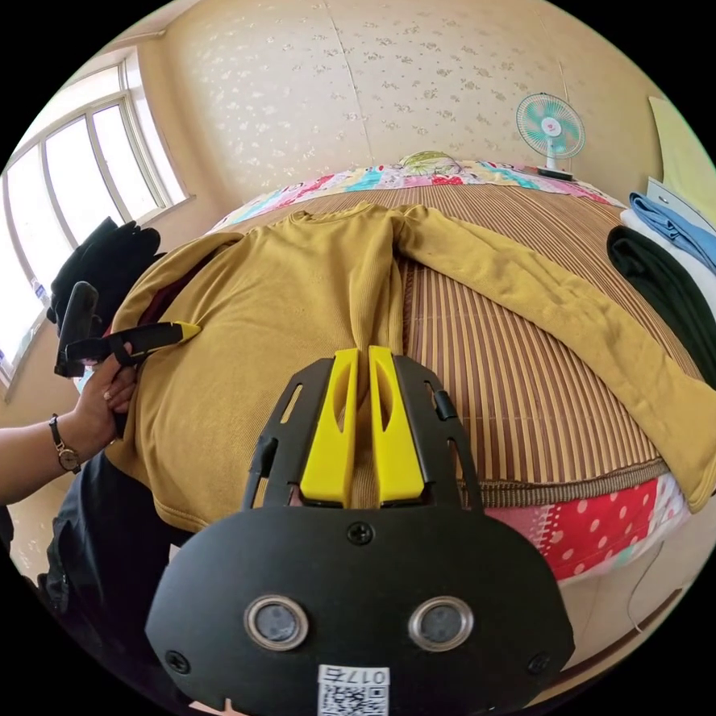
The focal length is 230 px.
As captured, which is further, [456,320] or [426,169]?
[426,169]

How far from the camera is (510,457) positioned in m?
0.105

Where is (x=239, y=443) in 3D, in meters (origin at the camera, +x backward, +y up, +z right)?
(-0.141, -0.060, -0.084)

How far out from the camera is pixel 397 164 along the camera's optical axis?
1.109 m

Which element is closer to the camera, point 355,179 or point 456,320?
point 456,320

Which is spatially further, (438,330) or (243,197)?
(243,197)

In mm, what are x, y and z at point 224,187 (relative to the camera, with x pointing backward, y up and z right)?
(-1394, 1432, -1127)

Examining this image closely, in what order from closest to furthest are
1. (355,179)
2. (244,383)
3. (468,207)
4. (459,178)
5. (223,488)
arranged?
1. (223,488)
2. (244,383)
3. (468,207)
4. (459,178)
5. (355,179)

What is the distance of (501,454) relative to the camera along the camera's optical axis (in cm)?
10.8

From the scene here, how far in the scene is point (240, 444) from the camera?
140mm

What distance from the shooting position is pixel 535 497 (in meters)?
0.086

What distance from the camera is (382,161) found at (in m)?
1.166

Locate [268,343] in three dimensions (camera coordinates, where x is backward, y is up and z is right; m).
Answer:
(-0.196, 0.014, -0.081)

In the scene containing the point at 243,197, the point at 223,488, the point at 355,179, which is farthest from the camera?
the point at 243,197

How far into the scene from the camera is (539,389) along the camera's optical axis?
0.411 ft

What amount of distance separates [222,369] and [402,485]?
0.626 feet

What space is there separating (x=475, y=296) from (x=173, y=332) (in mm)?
335

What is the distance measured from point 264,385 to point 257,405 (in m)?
0.017

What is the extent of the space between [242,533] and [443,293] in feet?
0.761

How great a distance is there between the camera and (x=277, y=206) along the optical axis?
0.868 m

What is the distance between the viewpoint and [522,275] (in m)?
0.186

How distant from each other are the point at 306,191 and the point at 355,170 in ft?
1.594

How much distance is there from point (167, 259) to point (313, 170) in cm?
149.8
